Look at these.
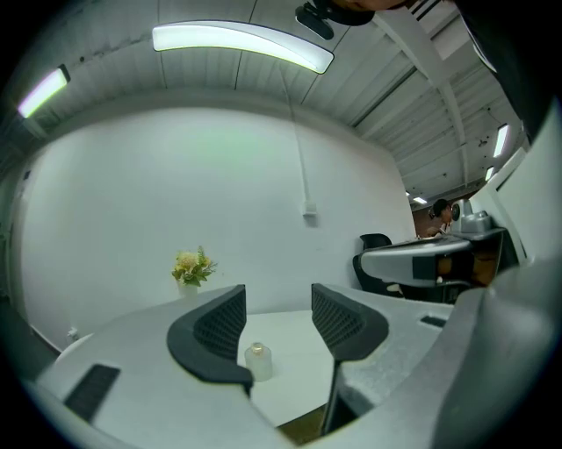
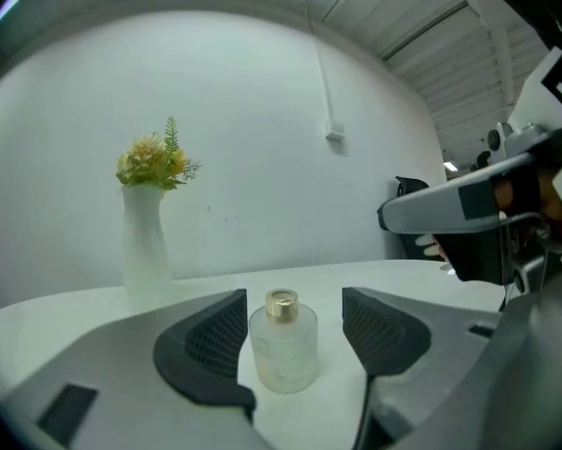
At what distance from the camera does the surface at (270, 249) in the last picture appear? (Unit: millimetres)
536 mm
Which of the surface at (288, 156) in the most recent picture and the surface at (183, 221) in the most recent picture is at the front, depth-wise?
the surface at (183, 221) in the most recent picture
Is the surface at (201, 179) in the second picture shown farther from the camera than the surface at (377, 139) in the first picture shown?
no
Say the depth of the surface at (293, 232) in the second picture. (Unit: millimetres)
563 mm
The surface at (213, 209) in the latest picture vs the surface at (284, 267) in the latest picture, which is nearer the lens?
the surface at (213, 209) in the latest picture
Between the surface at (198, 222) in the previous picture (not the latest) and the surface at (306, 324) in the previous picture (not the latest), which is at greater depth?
the surface at (198, 222) in the previous picture (not the latest)
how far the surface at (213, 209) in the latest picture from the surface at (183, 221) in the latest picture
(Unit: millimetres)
99 mm
